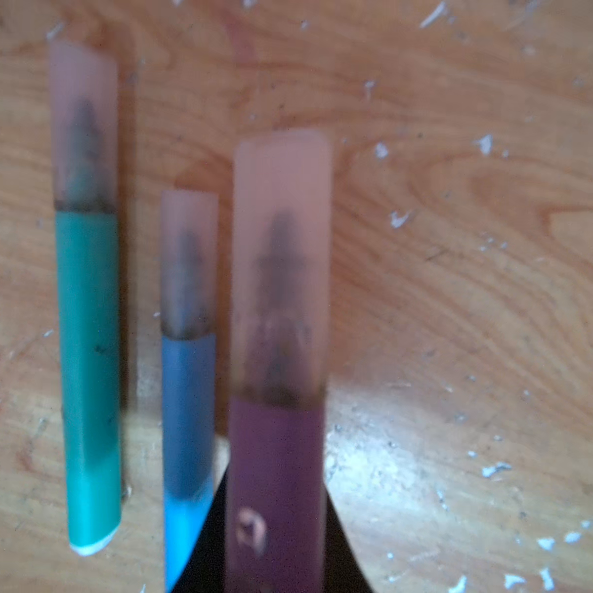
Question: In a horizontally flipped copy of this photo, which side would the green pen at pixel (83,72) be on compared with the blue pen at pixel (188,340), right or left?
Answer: right

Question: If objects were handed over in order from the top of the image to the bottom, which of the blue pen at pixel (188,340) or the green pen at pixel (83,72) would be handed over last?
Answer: the blue pen

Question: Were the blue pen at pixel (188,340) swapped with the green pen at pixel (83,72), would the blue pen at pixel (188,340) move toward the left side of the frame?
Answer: yes

